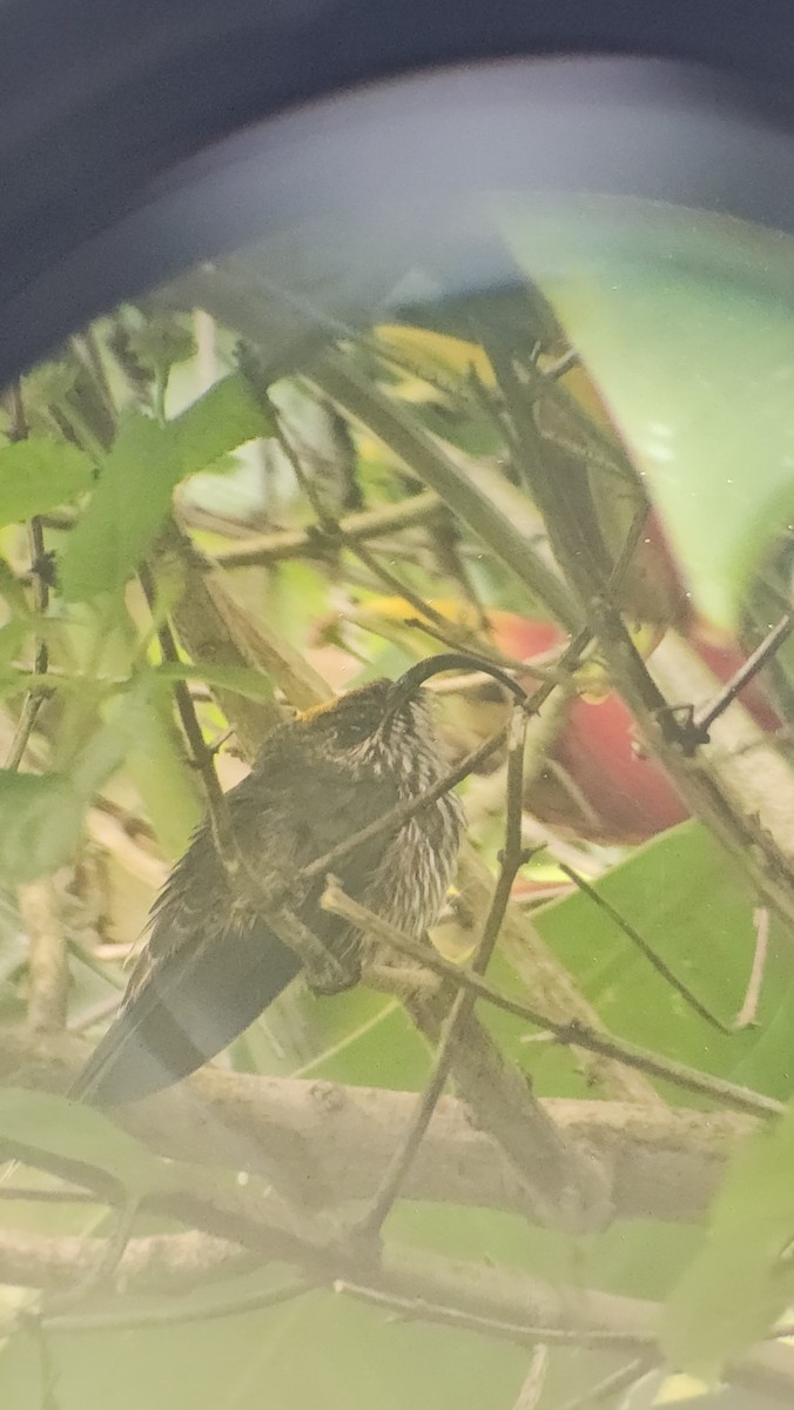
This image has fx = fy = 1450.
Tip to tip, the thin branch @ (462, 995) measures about 107mm.
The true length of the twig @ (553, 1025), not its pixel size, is 99mm.
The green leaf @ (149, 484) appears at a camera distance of 250mm.
